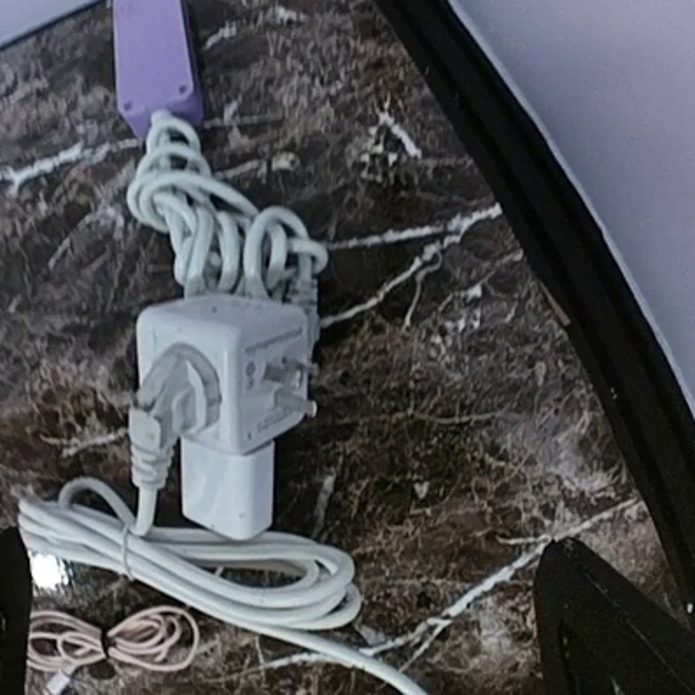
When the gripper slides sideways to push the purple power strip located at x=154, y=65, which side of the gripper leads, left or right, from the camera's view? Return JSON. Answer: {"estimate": "left"}
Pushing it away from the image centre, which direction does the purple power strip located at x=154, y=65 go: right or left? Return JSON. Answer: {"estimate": "left"}
